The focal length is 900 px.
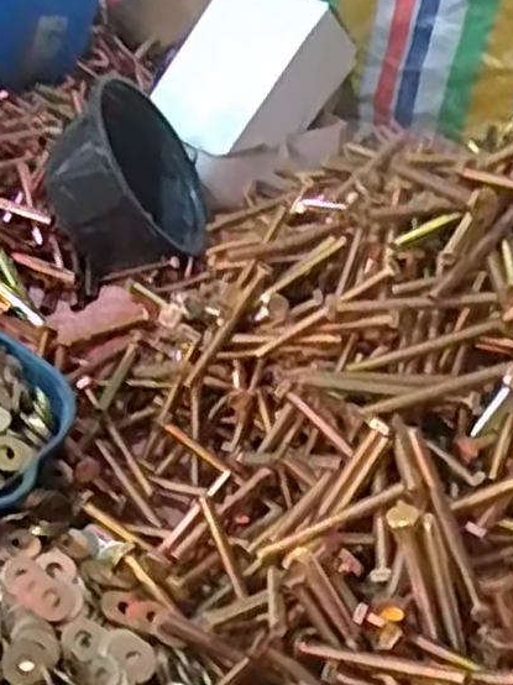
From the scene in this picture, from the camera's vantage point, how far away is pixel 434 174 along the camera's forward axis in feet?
2.077

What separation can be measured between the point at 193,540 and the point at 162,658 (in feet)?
0.264

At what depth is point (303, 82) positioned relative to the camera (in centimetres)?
89.5

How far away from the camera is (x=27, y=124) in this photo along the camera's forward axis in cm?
89.1

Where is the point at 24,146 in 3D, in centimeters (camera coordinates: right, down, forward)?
(-22.6, -18.9, 87.4)

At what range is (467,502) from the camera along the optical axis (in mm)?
505

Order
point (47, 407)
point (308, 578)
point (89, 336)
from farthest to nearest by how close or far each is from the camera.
point (89, 336) → point (47, 407) → point (308, 578)

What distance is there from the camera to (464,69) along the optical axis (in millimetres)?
1048

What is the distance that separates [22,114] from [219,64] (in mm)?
200

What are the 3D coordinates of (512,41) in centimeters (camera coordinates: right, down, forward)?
(26.2, -31.0, 101.1)

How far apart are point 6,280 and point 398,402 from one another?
1.280ft

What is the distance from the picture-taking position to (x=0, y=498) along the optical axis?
512mm

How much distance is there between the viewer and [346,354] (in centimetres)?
60.1

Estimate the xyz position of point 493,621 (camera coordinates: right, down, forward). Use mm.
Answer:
(121, 144, 471)

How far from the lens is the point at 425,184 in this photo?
63.3 centimetres

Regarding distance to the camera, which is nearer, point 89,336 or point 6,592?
point 6,592

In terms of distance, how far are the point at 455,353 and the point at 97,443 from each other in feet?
0.802

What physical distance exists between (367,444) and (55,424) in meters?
0.200

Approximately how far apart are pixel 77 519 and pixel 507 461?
0.870 ft

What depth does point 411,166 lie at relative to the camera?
2.073 feet

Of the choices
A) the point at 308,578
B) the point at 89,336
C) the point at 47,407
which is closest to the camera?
the point at 308,578

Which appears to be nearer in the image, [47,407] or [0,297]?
[47,407]
